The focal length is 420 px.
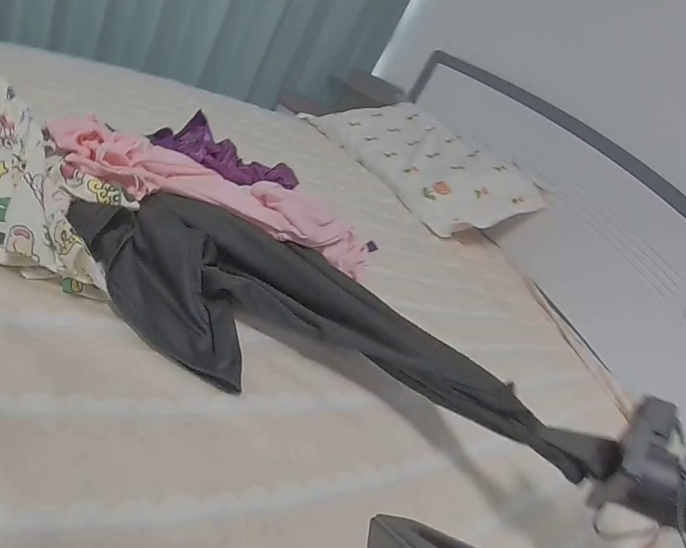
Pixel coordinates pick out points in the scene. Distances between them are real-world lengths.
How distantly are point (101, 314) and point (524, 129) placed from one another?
1329 mm

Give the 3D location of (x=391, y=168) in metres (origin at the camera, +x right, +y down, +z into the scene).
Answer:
(0.140, -0.288, 1.198)

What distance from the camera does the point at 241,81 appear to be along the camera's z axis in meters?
1.600

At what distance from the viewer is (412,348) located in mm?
409

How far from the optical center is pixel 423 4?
1665 millimetres

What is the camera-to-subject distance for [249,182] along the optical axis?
55.6 centimetres

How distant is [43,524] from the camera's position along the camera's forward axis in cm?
15.2

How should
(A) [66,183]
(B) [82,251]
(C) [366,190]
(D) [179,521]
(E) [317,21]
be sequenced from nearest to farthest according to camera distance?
(D) [179,521], (B) [82,251], (A) [66,183], (C) [366,190], (E) [317,21]

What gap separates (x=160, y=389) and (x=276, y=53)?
166.3cm

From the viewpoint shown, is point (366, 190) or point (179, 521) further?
point (366, 190)

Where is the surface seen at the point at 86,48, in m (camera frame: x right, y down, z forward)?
(-0.812, -0.831, 1.177)

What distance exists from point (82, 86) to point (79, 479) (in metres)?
0.867

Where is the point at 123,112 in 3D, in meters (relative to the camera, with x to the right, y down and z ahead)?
(-0.397, -0.328, 0.705)

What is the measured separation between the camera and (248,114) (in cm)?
116.5

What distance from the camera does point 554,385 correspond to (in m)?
0.765

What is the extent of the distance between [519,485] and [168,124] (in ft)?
2.697

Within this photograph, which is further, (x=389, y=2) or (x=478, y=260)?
(x=389, y=2)

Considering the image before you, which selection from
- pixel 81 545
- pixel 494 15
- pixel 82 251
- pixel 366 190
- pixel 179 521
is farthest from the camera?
pixel 494 15

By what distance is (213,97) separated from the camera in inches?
46.02

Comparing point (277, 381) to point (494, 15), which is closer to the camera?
point (277, 381)

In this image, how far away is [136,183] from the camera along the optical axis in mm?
389

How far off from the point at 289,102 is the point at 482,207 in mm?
973

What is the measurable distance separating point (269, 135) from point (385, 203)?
335 mm
